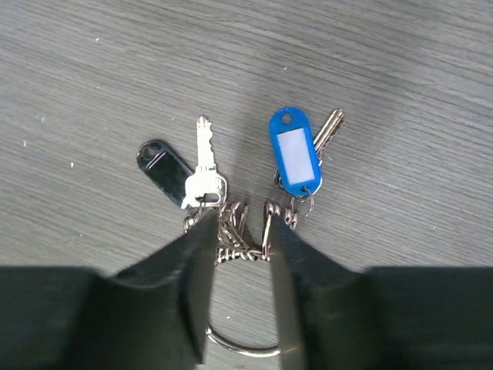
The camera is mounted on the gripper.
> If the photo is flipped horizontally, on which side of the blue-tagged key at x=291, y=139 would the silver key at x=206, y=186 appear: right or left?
right
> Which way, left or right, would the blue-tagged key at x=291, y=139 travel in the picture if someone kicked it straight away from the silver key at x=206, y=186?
right
